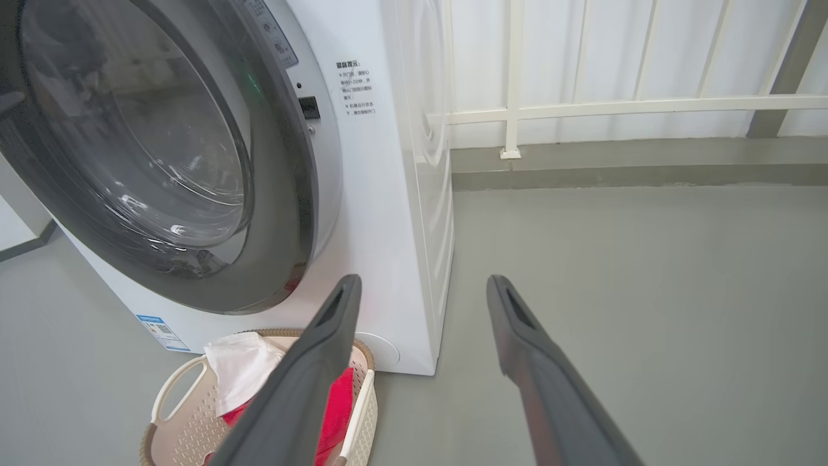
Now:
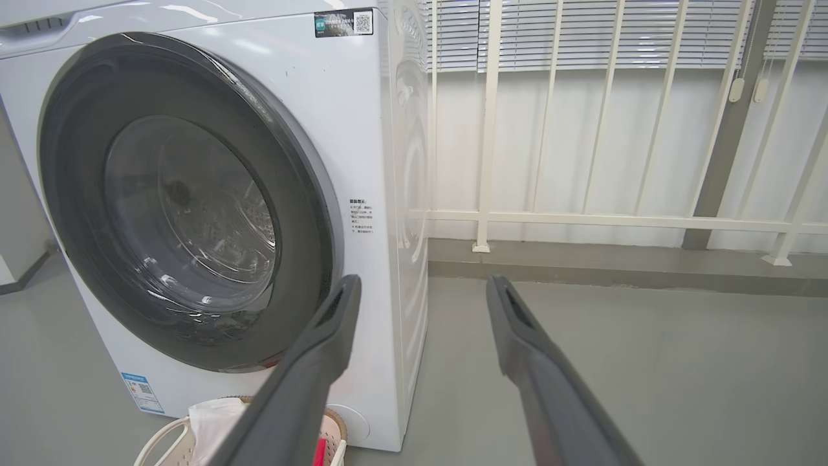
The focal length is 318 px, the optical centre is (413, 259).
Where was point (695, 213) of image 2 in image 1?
[772, 90]
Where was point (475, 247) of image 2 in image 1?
[503, 153]
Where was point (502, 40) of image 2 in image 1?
out of view
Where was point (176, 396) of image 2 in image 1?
[195, 334]
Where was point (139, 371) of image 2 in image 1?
[153, 313]
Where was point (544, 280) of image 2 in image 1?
[584, 185]
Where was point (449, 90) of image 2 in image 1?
out of view
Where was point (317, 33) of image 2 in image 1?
out of view
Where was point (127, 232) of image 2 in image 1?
[86, 156]
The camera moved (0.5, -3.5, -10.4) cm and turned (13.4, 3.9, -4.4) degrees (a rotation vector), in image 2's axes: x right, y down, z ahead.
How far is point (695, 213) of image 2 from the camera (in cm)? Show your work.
Same point in image 1: (772, 90)
Lens distortion: too large to triangulate
Estimated depth ≈ 132.9 cm
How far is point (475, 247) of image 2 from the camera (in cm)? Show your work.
Same point in image 1: (503, 153)
Lens distortion: small
Corrected for the turn = (503, 153) rotated by (-13.4, -3.9, 4.4) degrees = (481, 238)
Shift in y = 238 - 247 = -9 px, too small to triangulate
Estimated depth ≈ 141.3 cm
